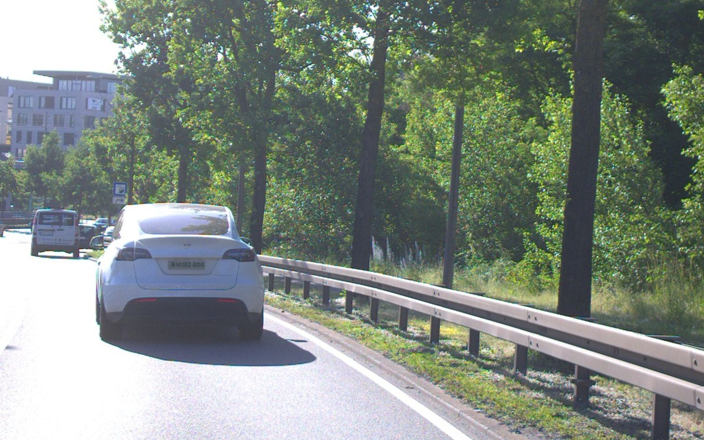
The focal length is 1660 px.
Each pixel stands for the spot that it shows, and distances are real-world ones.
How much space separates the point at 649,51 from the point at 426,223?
8.87 m

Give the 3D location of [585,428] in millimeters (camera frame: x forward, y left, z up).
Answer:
(11083, -1559, -1384)

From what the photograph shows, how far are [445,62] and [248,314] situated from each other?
12332 mm

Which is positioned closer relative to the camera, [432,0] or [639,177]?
[432,0]

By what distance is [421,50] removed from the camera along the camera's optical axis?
90.8ft

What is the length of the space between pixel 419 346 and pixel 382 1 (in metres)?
9.27

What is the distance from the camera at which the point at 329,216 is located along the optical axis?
5558 centimetres

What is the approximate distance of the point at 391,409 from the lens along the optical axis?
41.9 ft

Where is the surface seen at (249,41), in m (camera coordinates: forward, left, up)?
(39.71, 2.47, 4.25)

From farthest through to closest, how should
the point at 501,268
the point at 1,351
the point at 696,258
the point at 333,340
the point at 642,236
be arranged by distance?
the point at 501,268
the point at 642,236
the point at 696,258
the point at 333,340
the point at 1,351

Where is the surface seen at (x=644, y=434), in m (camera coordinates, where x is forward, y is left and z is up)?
(10.90, -1.92, -1.40)

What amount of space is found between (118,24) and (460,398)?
3909 centimetres

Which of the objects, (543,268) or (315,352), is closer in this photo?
(315,352)

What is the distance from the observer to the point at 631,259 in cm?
3513

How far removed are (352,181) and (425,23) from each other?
30020mm

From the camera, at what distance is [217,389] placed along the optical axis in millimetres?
14124

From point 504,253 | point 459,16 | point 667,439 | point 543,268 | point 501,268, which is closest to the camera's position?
point 667,439

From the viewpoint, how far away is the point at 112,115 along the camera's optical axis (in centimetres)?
6153

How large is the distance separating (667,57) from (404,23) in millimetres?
26767

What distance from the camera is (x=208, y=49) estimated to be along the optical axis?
40.1 m

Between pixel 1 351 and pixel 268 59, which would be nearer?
pixel 1 351

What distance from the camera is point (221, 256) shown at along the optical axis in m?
18.3

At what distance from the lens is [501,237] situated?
4375 cm
